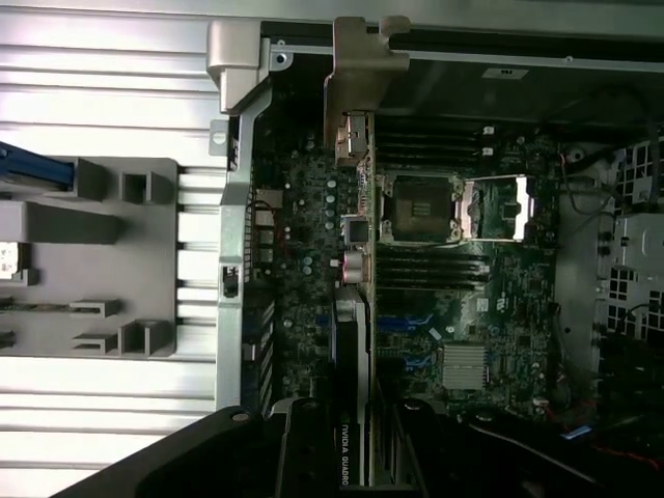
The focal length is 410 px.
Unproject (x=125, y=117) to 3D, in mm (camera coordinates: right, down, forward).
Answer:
(-216, -143, 425)

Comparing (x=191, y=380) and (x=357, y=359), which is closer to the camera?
(x=357, y=359)

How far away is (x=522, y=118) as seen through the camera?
40.3 centimetres

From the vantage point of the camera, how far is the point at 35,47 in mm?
424

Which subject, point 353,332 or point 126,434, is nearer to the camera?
point 353,332

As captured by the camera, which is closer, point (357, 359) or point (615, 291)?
point (357, 359)

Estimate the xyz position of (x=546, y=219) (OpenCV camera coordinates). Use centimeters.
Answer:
(22.0, -3.5, 41.5)

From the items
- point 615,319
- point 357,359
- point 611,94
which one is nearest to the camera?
point 357,359

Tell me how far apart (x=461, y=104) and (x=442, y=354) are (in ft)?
0.80

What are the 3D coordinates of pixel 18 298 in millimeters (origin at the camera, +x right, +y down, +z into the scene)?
(-327, 46, 422)

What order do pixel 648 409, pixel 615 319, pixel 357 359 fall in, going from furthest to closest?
pixel 615 319 > pixel 648 409 > pixel 357 359

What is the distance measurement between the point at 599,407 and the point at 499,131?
0.28 meters

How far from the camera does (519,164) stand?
41.4 centimetres

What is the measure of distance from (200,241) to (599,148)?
0.43 meters

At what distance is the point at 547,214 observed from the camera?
415 millimetres

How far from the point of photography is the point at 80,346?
405 millimetres

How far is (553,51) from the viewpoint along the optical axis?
267 millimetres

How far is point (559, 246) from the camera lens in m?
0.42

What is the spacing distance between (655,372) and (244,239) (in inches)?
14.22

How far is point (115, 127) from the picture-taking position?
0.42 metres

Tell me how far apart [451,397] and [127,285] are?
1.170ft

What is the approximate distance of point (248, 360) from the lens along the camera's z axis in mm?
301

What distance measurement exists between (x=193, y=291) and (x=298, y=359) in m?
0.13
